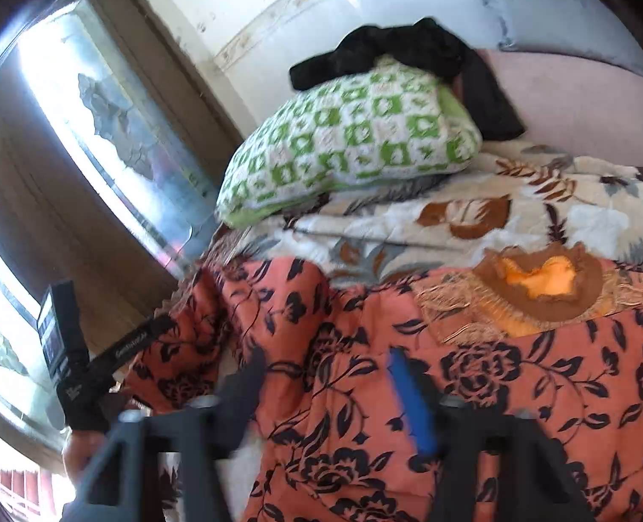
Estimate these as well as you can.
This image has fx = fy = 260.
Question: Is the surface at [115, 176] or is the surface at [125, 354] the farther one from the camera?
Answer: surface at [115, 176]

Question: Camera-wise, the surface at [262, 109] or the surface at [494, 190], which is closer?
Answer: surface at [494, 190]

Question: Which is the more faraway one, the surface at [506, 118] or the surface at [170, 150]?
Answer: surface at [170, 150]

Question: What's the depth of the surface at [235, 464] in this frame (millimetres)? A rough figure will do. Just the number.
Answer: 171

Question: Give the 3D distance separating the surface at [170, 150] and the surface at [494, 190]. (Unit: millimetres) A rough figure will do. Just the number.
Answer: 981

